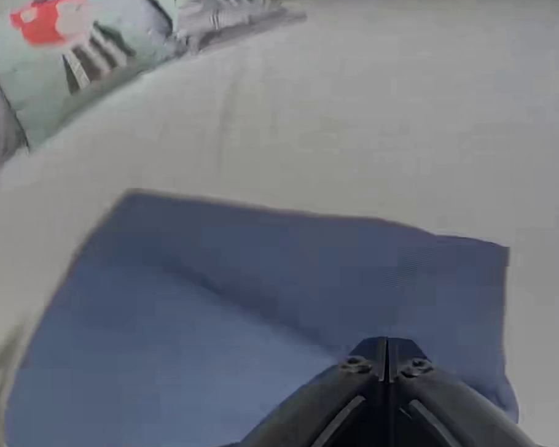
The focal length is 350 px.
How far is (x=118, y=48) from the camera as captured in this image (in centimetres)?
66.8

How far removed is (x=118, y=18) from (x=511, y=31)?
32.77 inches

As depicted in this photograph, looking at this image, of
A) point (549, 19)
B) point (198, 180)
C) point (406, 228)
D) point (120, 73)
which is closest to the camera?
point (406, 228)

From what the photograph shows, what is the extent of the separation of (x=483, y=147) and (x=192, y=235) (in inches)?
8.47

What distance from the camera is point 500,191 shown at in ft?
0.60

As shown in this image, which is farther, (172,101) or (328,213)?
(172,101)

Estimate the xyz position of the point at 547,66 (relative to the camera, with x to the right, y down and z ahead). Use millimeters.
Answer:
(310, -191, 299)

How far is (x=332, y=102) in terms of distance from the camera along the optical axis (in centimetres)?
34.7

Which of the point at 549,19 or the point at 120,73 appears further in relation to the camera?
the point at 120,73

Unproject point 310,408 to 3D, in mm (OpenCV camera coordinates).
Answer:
(5, 45, 79)

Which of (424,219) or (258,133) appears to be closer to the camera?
(424,219)

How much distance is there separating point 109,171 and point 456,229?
0.37m

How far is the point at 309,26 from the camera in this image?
2.267ft

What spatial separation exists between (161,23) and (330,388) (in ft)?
3.81

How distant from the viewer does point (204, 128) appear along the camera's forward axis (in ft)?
1.27

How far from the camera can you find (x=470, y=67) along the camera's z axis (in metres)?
0.34

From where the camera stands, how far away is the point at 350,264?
0.18 meters

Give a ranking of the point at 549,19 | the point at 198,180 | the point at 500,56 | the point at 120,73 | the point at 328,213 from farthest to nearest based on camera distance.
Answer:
the point at 120,73 → the point at 549,19 → the point at 500,56 → the point at 198,180 → the point at 328,213

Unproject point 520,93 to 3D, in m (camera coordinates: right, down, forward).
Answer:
(0.232, -0.130, 0.269)

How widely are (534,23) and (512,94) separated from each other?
37.7cm

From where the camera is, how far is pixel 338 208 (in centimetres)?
22.2

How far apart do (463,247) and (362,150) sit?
0.422 feet

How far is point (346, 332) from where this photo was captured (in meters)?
0.14
